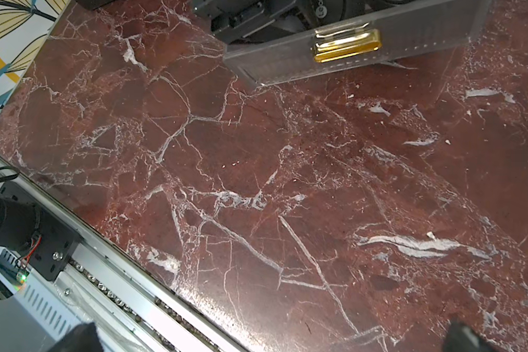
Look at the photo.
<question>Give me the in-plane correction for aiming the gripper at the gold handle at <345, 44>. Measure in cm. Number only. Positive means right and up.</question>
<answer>(+5.5, +3.1)</answer>
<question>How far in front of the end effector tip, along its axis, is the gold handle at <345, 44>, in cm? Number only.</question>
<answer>19.9</answer>
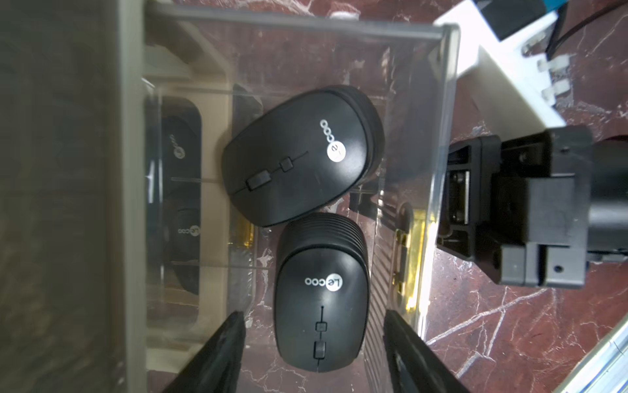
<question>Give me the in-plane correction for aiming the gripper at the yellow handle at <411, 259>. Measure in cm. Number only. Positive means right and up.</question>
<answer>(+4.7, +1.5)</answer>
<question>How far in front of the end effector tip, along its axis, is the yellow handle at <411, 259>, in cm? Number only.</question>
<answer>1.9</answer>
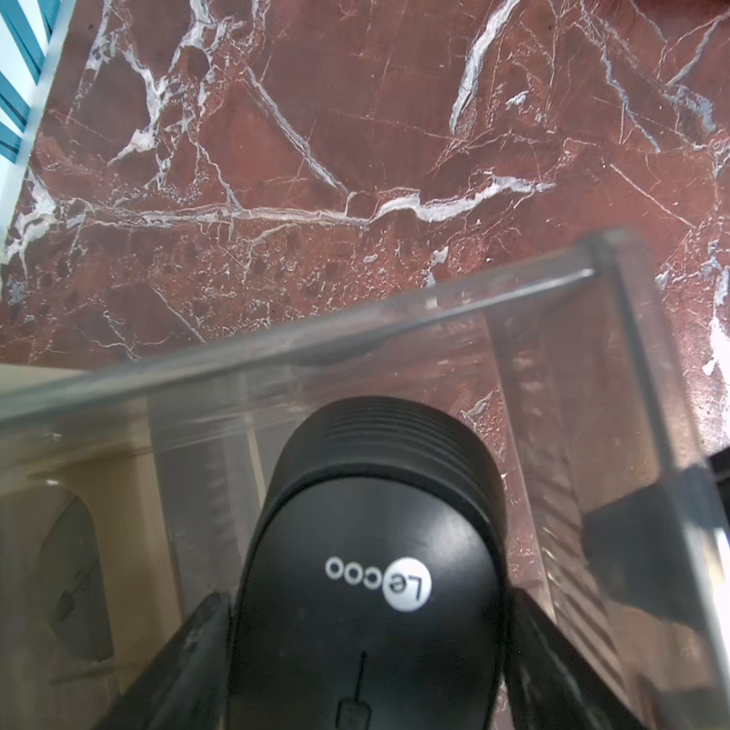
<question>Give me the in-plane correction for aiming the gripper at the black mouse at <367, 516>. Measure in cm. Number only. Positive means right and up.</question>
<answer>(+0.1, +2.6)</answer>
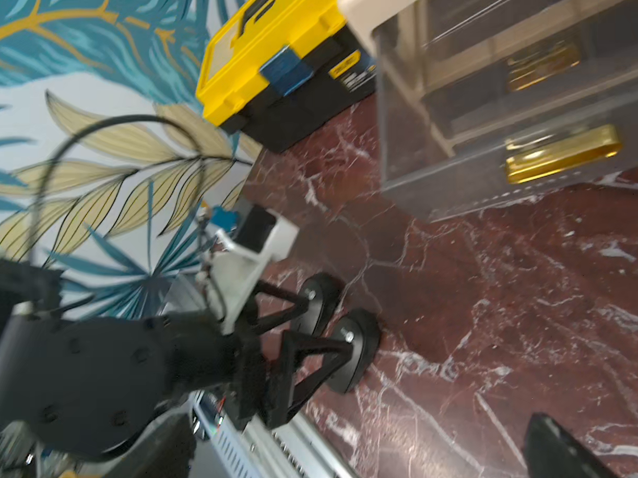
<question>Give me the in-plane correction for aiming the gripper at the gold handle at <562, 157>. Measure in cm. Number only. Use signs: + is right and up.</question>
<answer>(+9.6, +4.3)</answer>
